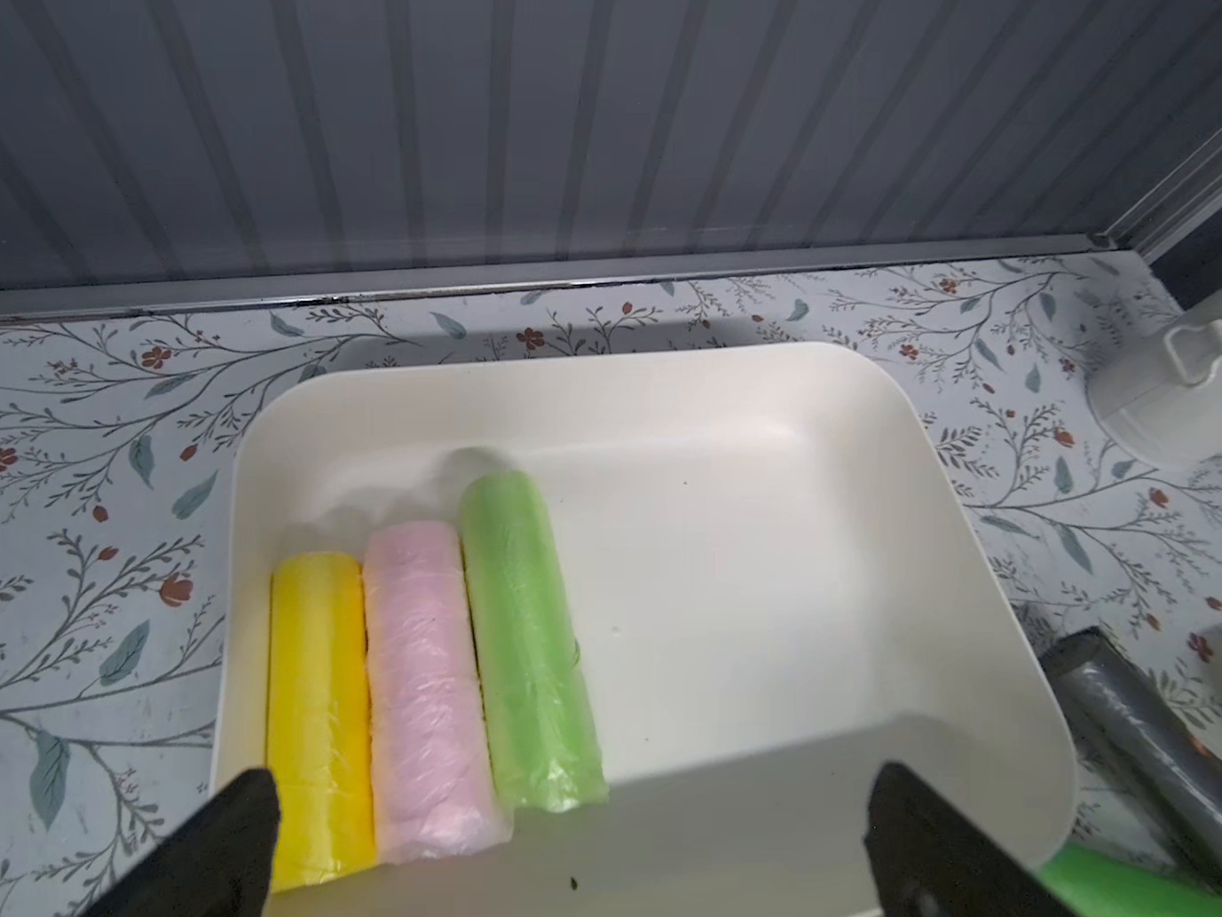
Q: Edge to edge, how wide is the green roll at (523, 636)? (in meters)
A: about 0.047 meters
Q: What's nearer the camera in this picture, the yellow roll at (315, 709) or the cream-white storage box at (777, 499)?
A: the yellow roll
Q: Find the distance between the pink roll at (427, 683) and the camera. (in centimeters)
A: about 26.4 centimeters
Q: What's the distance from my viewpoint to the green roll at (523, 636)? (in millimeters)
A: about 278 millimeters
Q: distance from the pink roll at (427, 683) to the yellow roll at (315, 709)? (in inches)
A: about 1.9 inches
